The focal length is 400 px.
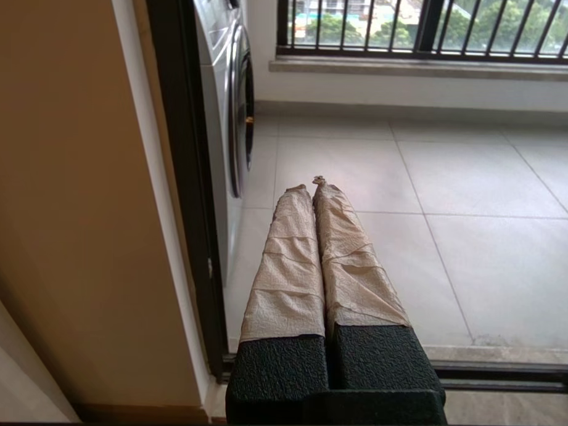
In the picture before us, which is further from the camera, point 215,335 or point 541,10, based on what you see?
point 541,10

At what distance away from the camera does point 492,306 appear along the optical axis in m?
1.299

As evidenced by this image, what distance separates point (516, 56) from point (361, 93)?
2.813 ft

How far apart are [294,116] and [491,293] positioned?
136.1 centimetres

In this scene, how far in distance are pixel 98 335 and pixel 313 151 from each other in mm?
1404

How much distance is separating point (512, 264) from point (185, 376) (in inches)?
47.16

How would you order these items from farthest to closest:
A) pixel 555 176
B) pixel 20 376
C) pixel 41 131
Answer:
pixel 555 176 > pixel 20 376 > pixel 41 131

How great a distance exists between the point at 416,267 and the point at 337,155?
0.749 meters

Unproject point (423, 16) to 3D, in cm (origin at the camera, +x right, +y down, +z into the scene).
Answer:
(73.5, -103.1, 213.1)

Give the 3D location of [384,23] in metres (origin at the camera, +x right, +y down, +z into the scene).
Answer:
(0.540, -1.021, 2.184)

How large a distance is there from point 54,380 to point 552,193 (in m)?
1.984

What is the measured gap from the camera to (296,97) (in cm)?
229.8

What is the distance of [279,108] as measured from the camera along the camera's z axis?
2.311m

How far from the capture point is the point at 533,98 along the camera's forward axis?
7.297 ft

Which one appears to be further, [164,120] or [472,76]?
[472,76]

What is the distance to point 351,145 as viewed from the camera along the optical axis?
2.024m

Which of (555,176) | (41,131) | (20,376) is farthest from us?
(555,176)

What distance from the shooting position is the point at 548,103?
2.236 metres

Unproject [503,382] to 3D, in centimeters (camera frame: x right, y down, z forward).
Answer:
(58.0, 44.9, 105.5)

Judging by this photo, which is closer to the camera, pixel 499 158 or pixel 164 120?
pixel 164 120

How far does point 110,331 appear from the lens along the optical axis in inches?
31.49

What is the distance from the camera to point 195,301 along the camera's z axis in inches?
33.35

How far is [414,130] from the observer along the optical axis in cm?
213.5
